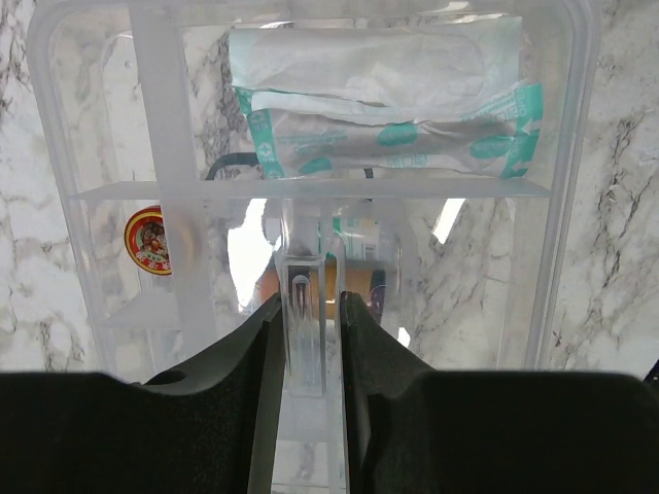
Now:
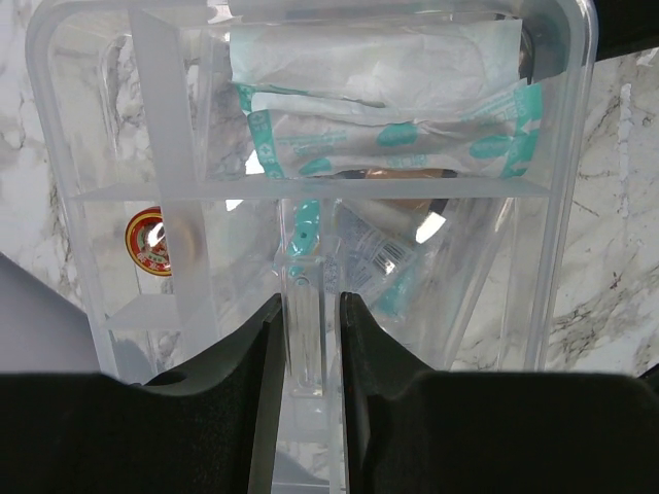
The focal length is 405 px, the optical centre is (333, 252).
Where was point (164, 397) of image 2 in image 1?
on the gripper
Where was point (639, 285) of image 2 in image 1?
[580, 338]
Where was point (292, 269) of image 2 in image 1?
moved
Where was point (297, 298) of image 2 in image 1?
moved
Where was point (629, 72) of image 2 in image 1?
hidden
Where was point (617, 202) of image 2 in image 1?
[532, 272]
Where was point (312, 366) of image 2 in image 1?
moved
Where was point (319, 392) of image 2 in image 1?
moved
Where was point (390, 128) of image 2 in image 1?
moved
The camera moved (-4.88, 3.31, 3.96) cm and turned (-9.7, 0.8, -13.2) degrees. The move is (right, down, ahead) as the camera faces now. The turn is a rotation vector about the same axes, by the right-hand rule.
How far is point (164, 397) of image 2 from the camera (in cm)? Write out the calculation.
In image 1: it moves with the camera, so can't triangulate
Depth by eye ≈ 4.1 cm
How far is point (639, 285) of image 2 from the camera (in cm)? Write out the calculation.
In image 1: (580, 338)
Lens distortion: small
Without the rotation = (580, 338) rotated by (9.7, -0.8, 13.2) degrees = (547, 319)
Shift in x = 547 - 639 = -92 px
Pixels from centre = 547 - 333 = 214 px
Depth = (focal length · move right - pixels from centre · move ahead) / shift = (405 · (-4.88) - 214 · 3.96) / (-92) = (-1976.4 - 847.44) / (-92) = -2823.84 / (-92) = 30.7 cm
